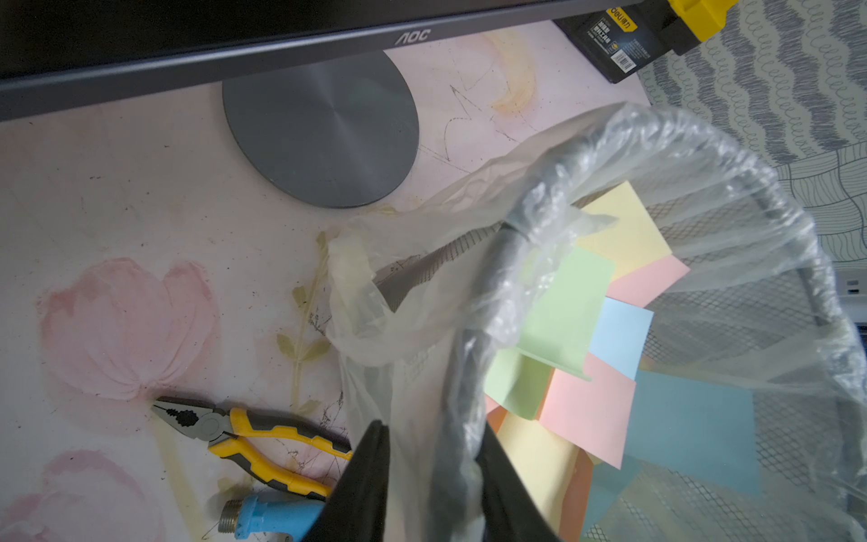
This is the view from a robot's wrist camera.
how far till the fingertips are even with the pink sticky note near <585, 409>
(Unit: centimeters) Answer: Approx. 6.2 cm
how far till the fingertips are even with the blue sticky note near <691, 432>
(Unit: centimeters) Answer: Approx. 6.4 cm
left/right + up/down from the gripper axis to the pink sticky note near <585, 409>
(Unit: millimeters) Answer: 93 mm to the right; 64 mm down
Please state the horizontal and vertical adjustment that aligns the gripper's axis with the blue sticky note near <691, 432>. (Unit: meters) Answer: 0.166 m to the right; 0.086 m down
